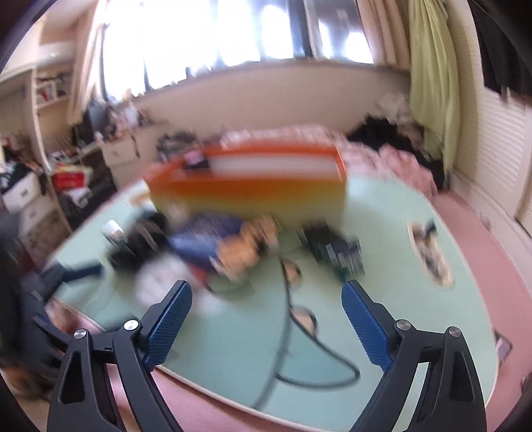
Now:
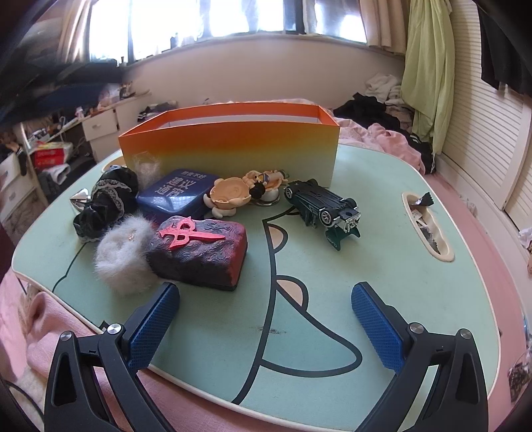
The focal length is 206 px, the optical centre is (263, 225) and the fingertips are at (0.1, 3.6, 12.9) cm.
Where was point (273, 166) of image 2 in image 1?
[288, 208]
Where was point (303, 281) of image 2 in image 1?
[313, 313]
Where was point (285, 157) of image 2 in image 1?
[299, 200]
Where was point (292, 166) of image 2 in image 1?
[305, 208]
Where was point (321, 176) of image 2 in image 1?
[331, 216]
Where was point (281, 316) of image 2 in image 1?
[294, 340]
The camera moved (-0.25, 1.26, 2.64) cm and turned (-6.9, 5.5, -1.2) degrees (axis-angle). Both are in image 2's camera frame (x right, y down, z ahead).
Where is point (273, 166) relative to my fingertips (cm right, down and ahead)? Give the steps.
Match in image 1: (288, 208)
Lens distortion: too large to triangulate
Depth ≈ 21.3 cm
Right of the camera ≈ 1.0 cm
Down from the camera ≈ -6.4 cm
From the fingertips = (right, down, depth) - fingertips = (1.0, -6.4, 21.3) - (0.1, 3.6, 12.9) = (0.9, -10.0, 8.4) cm
Is that point where the fingertips would close? no
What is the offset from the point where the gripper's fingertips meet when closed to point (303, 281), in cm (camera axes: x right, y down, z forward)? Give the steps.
Match in image 1: (313, 313)
Lens distortion: too large to triangulate
Depth ≈ 13.1 cm
Right of the camera = (x - centre x) × depth / focal length = (303 - 263) × 13.1 / 206 = 2.5 cm
Down from the camera = (y - centre y) × depth / focal length = (281 - 225) × 13.1 / 206 = 3.6 cm
From the fingertips = (right, down, depth) - fingertips = (2.5, 3.6, 13.1) - (0.1, 3.6, 12.9) = (2.4, 0.0, 0.2) cm
Is that point where the fingertips would close? maybe
